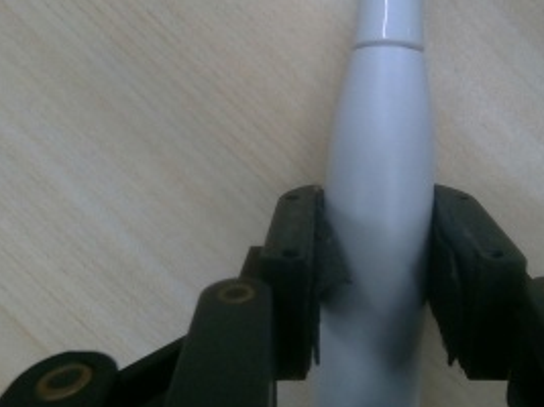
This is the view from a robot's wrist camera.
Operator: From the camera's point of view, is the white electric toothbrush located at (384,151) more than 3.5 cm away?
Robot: yes
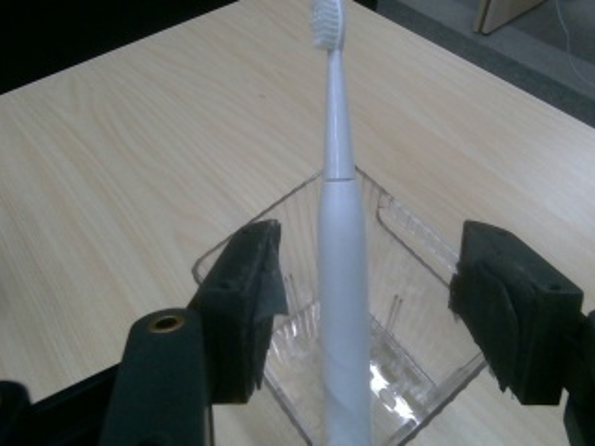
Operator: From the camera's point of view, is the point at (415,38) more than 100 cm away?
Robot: no
